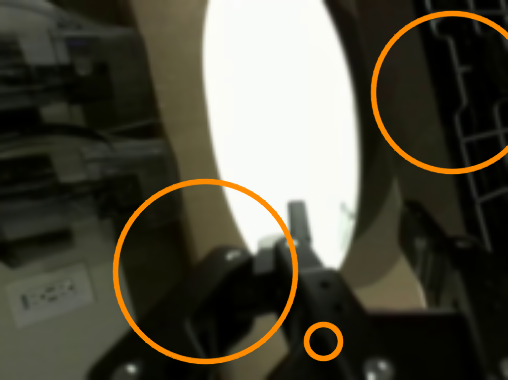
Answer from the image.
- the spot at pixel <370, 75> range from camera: 18.4cm
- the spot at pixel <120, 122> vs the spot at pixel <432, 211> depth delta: 46.8cm
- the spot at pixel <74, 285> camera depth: 70.8cm
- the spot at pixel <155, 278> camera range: 74.6cm
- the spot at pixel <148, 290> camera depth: 74.3cm
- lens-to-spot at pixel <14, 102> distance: 58.2cm
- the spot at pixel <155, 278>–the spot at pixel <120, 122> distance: 29.4cm
